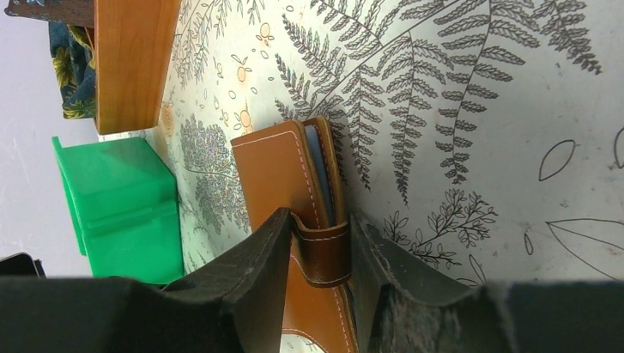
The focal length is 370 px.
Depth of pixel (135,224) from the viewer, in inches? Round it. The camera is 13 in from pixel (135,224).
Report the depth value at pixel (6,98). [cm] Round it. Estimated at 61 cm.
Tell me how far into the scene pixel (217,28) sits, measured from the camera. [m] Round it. Looks like 0.21 m.
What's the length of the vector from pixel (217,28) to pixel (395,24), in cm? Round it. Looks like 13 cm.
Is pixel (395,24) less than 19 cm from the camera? yep
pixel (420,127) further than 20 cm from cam nope
